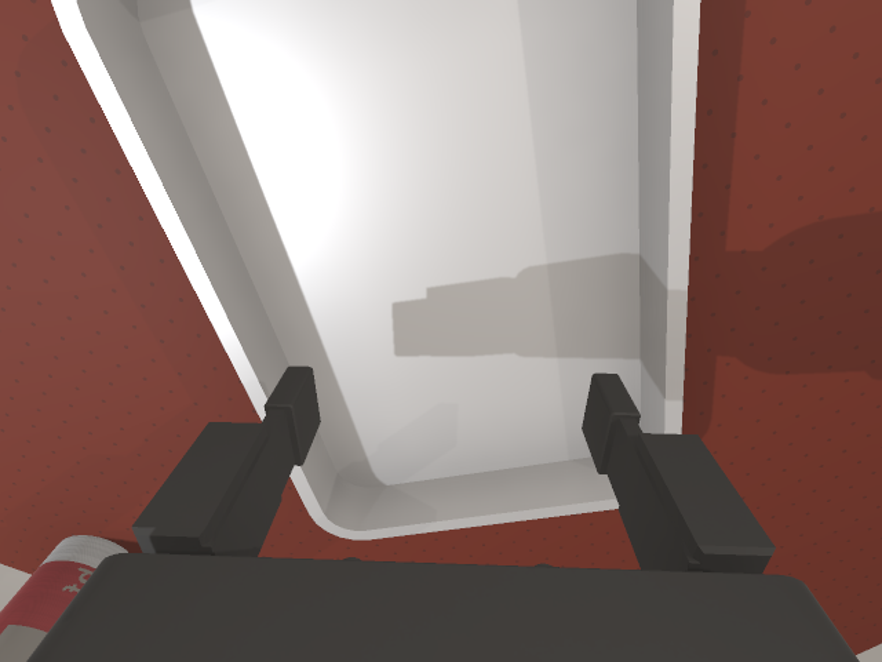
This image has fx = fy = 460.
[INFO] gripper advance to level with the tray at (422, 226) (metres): 0.038
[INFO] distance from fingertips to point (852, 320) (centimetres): 16.1
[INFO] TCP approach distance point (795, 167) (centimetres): 4.2
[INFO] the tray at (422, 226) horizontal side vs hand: left
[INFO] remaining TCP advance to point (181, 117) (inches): 1.5
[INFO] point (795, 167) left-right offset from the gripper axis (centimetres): right: 11.3
